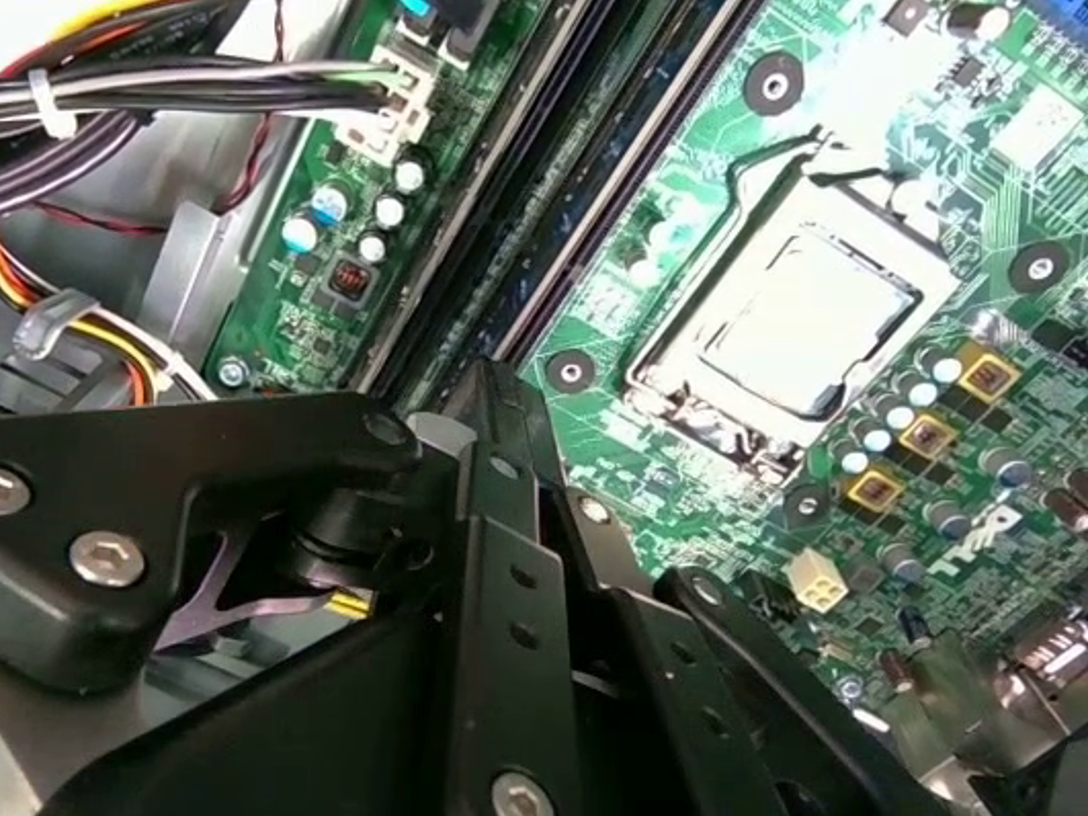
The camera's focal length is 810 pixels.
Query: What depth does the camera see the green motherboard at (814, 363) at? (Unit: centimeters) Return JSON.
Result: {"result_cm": 19.0}
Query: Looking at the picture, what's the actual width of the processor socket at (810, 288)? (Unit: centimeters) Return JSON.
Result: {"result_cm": 5.2}
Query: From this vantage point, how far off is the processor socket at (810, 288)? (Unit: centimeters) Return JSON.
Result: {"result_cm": 18.1}
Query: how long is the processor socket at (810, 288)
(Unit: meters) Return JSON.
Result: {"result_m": 0.073}
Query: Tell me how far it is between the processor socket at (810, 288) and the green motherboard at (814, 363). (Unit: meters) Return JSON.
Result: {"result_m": 0.019}
